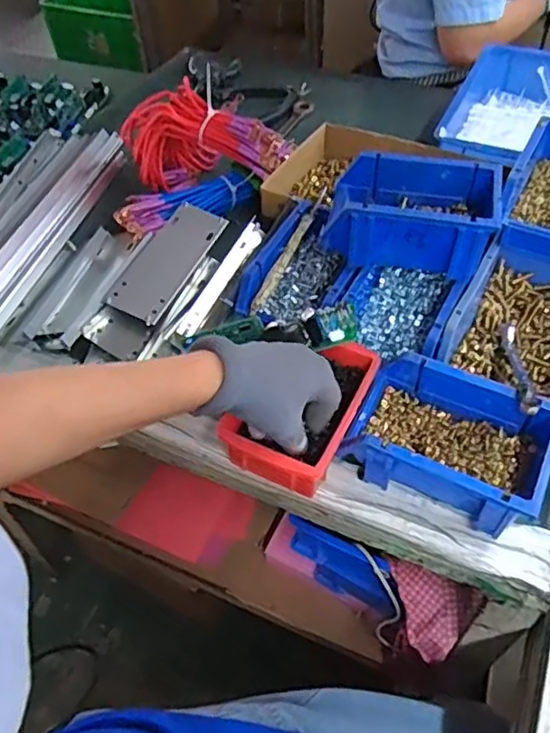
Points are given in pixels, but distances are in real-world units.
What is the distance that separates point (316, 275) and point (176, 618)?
847 mm

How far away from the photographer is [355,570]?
719 millimetres

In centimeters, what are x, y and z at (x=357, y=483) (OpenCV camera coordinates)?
(7.3, 10.3, 51.6)

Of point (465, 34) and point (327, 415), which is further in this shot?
point (465, 34)

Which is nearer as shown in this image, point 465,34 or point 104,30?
point 465,34

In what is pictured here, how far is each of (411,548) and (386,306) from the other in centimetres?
24.7

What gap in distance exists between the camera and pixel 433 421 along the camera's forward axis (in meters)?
0.531

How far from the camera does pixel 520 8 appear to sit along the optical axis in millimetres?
1039

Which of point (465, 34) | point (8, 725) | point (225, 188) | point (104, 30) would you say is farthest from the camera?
point (104, 30)

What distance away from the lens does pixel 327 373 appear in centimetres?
47.6

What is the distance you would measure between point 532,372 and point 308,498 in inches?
9.45

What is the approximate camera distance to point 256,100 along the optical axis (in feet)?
3.000

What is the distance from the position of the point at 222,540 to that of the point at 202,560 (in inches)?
1.57

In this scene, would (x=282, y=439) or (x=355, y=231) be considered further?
(x=355, y=231)

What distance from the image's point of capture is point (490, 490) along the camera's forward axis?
0.438 meters

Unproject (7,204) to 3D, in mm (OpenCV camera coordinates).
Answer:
(-325, -197, 715)

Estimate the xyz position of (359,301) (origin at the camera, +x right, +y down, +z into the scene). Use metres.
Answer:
(0.088, -0.067, 0.610)

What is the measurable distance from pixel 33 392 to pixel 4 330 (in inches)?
12.23

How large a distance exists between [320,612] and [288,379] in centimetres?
49.5

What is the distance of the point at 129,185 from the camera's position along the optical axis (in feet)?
2.773

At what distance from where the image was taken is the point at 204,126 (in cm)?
72.1

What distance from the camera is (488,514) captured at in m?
0.458

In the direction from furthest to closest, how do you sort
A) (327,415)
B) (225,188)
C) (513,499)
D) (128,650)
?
(128,650), (225,188), (327,415), (513,499)
